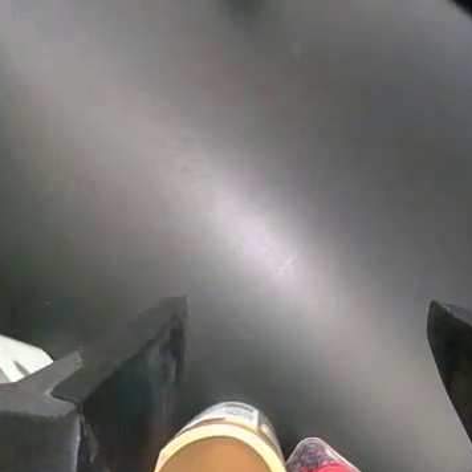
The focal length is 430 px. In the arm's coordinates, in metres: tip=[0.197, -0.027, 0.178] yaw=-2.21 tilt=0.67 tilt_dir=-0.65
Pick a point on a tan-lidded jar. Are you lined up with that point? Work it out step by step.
Tan-lidded jar: pixel (223, 455)
Spot straight below the gripper: (288, 354)
Error right in the picture ≈ -0.031 m
Error up in the picture ≈ -0.044 m
Picture right, in the arm's axes = (cos(yaw), sin(yaw)) = (cos(-2.21), sin(-2.21)) = (-0.597, -0.803)
Picture up, in the arm's axes = (-sin(yaw), cos(yaw)) = (0.803, -0.597)
Move = error right * picture right + error up * picture up = -0.031 * (-0.597, -0.803) + (-0.044) * (0.803, -0.597) = (-0.017, 0.051) m
Goal = tip + move = (0.197, -0.027) + (-0.017, 0.051) = (0.180, 0.024) m
Length of the move = sqrt((-0.017)^2 + 0.051^2) = 0.054 m
Lined up (within 0.02 m)? 0.054 >= 0.02, so no
